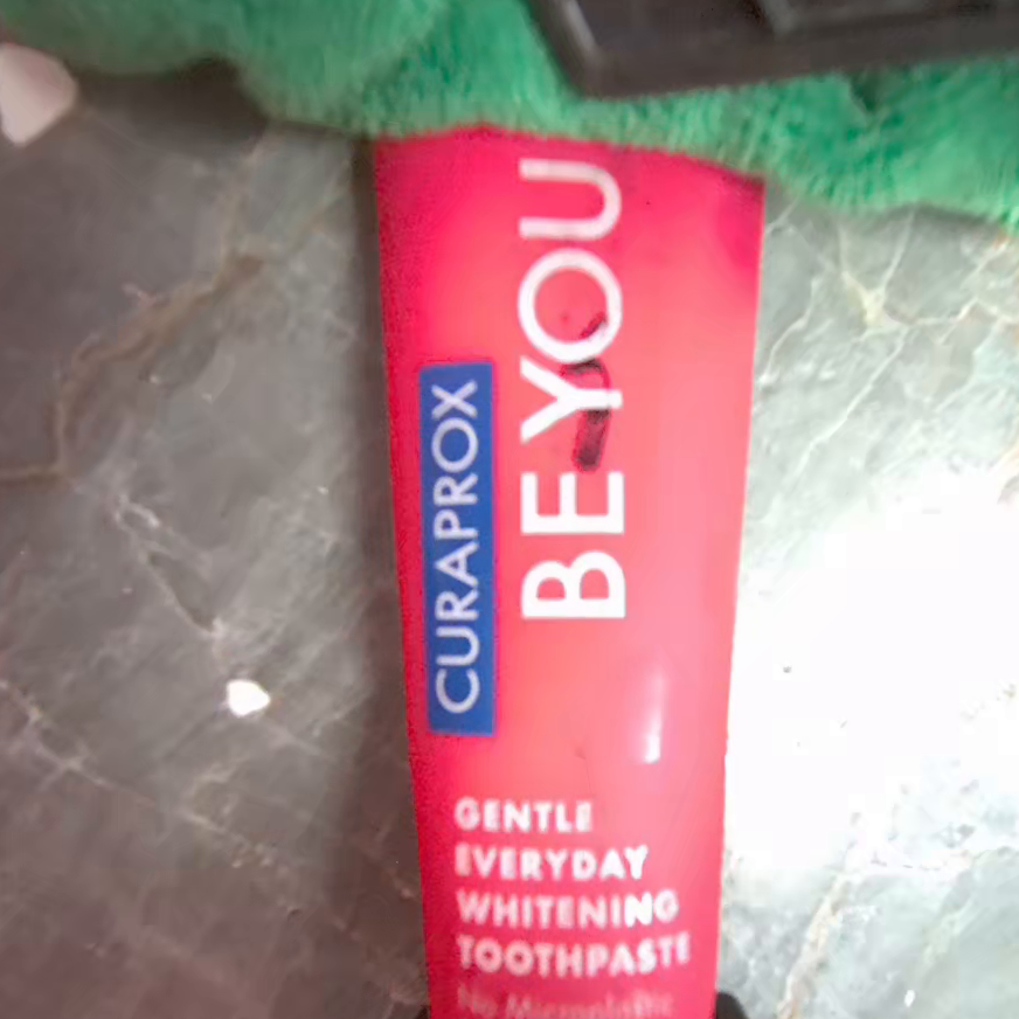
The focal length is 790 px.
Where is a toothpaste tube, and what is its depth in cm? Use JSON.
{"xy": [561, 623], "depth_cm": 7.1}
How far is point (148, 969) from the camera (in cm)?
9.4
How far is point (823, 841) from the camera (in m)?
0.100
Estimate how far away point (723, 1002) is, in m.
0.090
